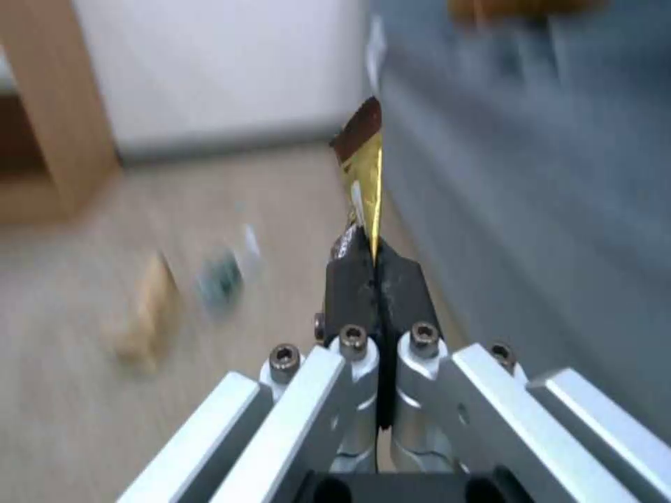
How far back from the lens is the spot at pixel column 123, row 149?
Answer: About 1.112 m
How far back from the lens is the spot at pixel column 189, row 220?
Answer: About 0.967 m
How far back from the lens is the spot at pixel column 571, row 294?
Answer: About 0.290 m
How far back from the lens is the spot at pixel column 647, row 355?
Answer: About 0.227 m
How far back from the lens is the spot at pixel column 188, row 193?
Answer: About 1.045 m
